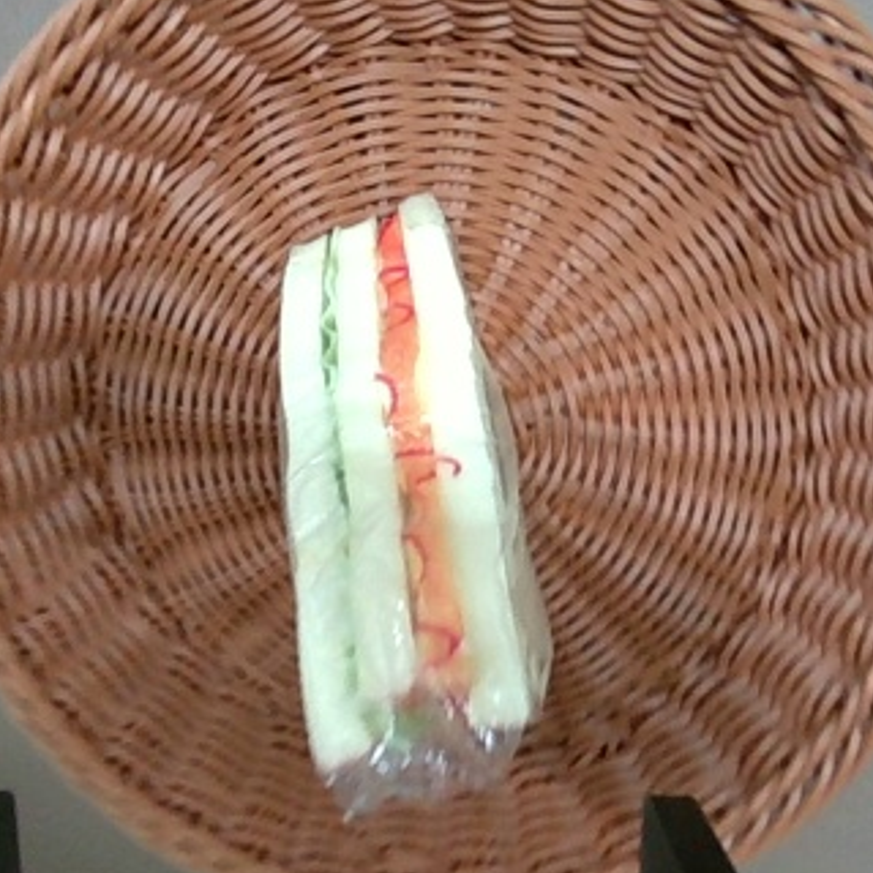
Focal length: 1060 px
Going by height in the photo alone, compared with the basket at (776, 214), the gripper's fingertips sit lower.
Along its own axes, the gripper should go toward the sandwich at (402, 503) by 0.009 metres to the right and 0.032 metres up.
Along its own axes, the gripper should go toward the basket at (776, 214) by 0.115 metres to the right and 0.101 metres up.
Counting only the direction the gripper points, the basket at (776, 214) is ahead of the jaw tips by 0.154 metres.
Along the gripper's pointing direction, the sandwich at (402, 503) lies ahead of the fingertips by 0.085 metres.
